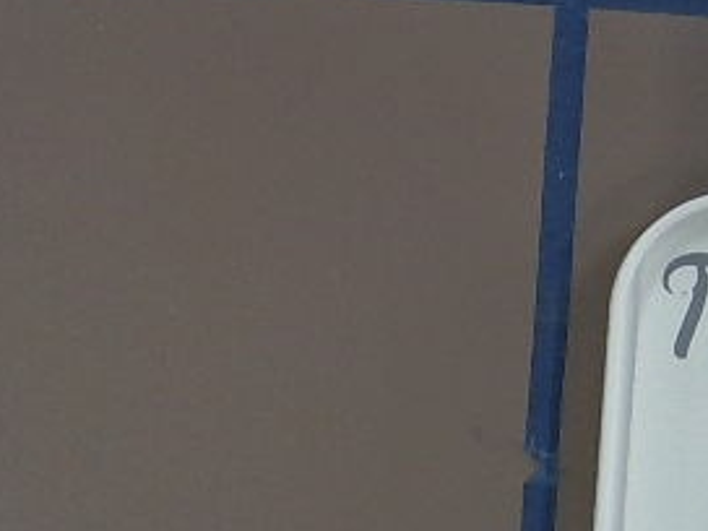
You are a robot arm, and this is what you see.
From where the picture was taken, pixel [300, 214] is about 34.2 centimetres away.
The depth of pixel [641, 514] is 35.0 centimetres.
In camera coordinates, pixel [459, 365] has a depth of 34.6 centimetres.
The camera sees pixel [456, 425] at a depth of 34.7 centimetres.
